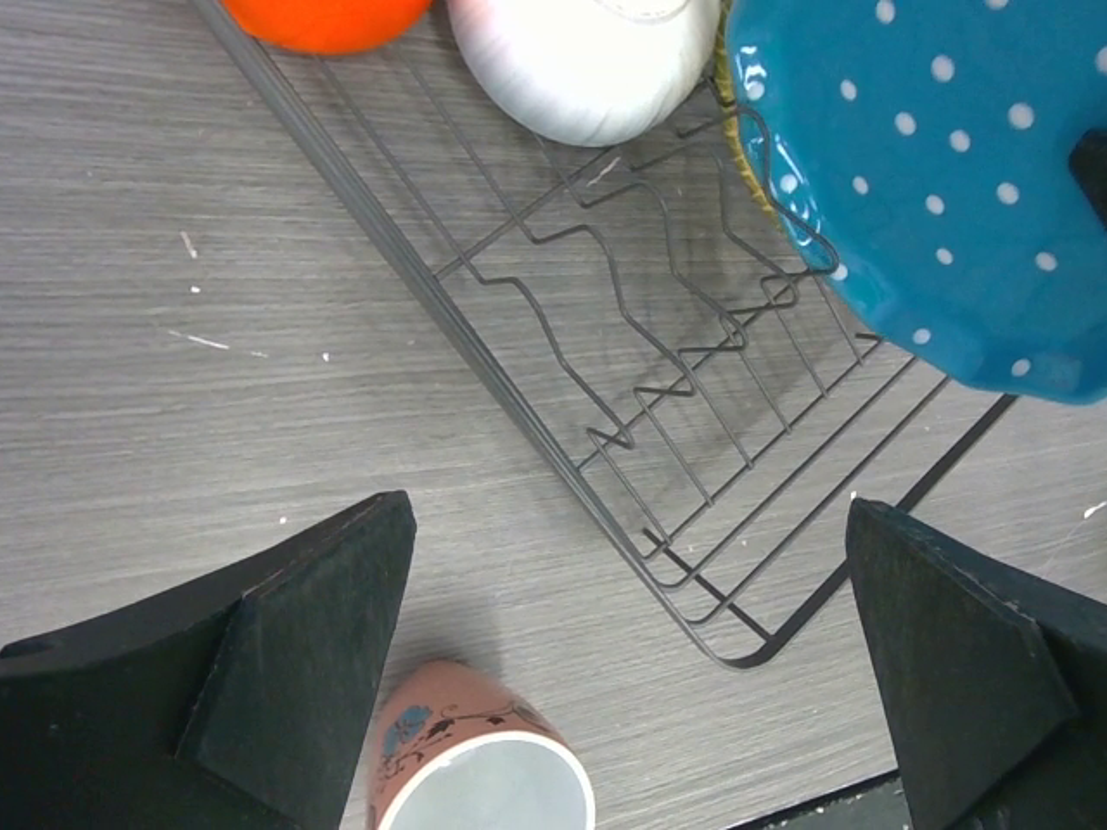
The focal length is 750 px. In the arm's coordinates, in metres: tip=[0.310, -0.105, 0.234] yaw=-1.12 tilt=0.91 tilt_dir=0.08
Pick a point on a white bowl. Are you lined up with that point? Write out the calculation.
White bowl: at (587, 64)
Spot straight below the gripper: (432, 437)
Error right in the image: about 0.048 m
Error up in the image: about 0.149 m
Image right, in the arm's axes = (cos(yaw), sin(yaw)) = (cos(-1.12), sin(-1.12)) = (0.436, -0.900)
Image up, in the arm's axes = (-sin(yaw), cos(yaw)) = (0.900, 0.436)
Move = error right * image right + error up * image up = 0.048 * (0.436, -0.900) + 0.149 * (0.900, 0.436) = (0.155, 0.022) m
Target = tip + move = (0.310, -0.105) + (0.155, 0.022) = (0.465, -0.083) m
Distance to move = sqrt(0.155^2 + 0.022^2) = 0.157 m
Lined up (within 0.02 m)? 0.157 >= 0.02, so no
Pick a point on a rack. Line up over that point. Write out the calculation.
Rack: at (697, 388)
Spot straight below the gripper: (432, 437)
Error right in the image: about 0.131 m
Error up in the image: about 0.022 m
Image right, in the arm's axes = (cos(yaw), sin(yaw)) = (cos(-1.12), sin(-1.12)) = (0.436, -0.900)
Image up, in the arm's axes = (-sin(yaw), cos(yaw)) = (0.900, 0.436)
Move = error right * image right + error up * image up = 0.131 * (0.436, -0.900) + 0.022 * (0.900, 0.436) = (0.077, -0.108) m
Target = tip + move = (0.310, -0.105) + (0.077, -0.108) = (0.387, -0.213) m
Distance to move = sqrt(0.077^2 + (-0.108)^2) = 0.133 m
Lined up before the move (within 0.02 m)? 0.133 >= 0.02, so no
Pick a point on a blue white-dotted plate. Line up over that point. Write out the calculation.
Blue white-dotted plate: at (927, 102)
Spot straight below the gripper: (432, 437)
Error right in the image: about 0.135 m
Error up in the image: about 0.119 m
Image right, in the arm's axes = (cos(yaw), sin(yaw)) = (cos(-1.12), sin(-1.12)) = (0.436, -0.900)
Image up, in the arm's axes = (-sin(yaw), cos(yaw)) = (0.900, 0.436)
Move = error right * image right + error up * image up = 0.135 * (0.436, -0.900) + 0.119 * (0.900, 0.436) = (0.166, -0.070) m
Target = tip + move = (0.310, -0.105) + (0.166, -0.070) = (0.476, -0.175) m
Distance to move = sqrt(0.166^2 + (-0.070)^2) = 0.180 m
Lined up before the move (within 0.02 m)? 0.180 >= 0.02, so no
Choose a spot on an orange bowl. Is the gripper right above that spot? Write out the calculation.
Orange bowl: at (357, 33)
Spot straight below the gripper: (432, 437)
Error right in the image: about -0.035 m
Error up in the image: about 0.160 m
Image right, in the arm's axes = (cos(yaw), sin(yaw)) = (cos(-1.12), sin(-1.12)) = (0.436, -0.900)
Image up, in the arm's axes = (-sin(yaw), cos(yaw)) = (0.900, 0.436)
Move = error right * image right + error up * image up = -0.035 * (0.436, -0.900) + 0.160 * (0.900, 0.436) = (0.129, 0.101) m
Target = tip + move = (0.310, -0.105) + (0.129, 0.101) = (0.439, -0.004) m
Distance to move = sqrt(0.129^2 + 0.101^2) = 0.164 m
Lined up (within 0.02 m)? 0.164 >= 0.02, so no
